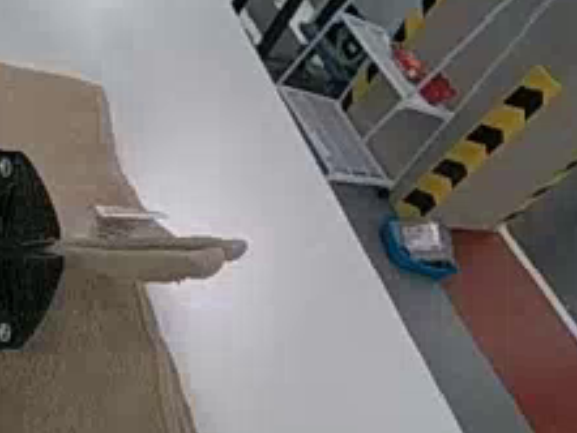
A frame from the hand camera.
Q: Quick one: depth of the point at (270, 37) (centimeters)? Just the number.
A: 252.3
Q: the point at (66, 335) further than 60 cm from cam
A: No.
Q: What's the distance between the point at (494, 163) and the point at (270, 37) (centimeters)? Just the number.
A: 109.8
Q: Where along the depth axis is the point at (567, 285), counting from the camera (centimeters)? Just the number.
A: 319.5
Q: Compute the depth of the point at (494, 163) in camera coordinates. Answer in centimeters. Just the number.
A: 243.7
